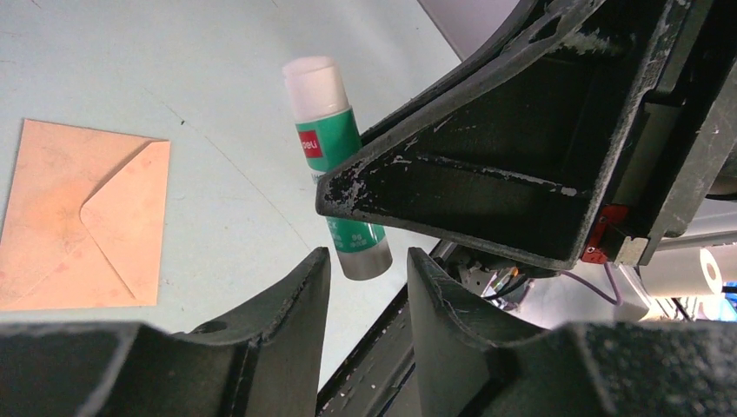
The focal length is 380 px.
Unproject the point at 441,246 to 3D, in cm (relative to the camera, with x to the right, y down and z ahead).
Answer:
(9.8, 5.2, 52.1)

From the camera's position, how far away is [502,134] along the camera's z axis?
109 millimetres

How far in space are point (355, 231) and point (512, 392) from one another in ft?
0.28

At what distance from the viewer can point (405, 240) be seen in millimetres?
492

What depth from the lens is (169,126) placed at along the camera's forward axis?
0.38 metres

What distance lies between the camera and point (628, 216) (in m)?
0.11

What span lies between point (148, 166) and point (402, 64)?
380 millimetres

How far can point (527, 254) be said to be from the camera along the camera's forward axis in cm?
11.5

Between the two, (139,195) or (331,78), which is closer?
(331,78)

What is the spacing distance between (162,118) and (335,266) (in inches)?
9.43

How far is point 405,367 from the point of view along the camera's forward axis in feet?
1.46

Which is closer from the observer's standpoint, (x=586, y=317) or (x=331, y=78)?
(x=331, y=78)

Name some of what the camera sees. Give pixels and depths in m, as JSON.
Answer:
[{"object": "tan envelope", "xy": [82, 217], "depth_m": 0.324}]

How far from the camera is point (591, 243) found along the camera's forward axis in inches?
4.38

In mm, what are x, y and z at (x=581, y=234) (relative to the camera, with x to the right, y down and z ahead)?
(59, 7, 105)

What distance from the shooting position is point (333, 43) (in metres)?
0.51

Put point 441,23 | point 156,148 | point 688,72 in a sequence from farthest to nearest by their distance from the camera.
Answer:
point 441,23 > point 156,148 > point 688,72

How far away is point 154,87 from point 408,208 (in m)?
0.37
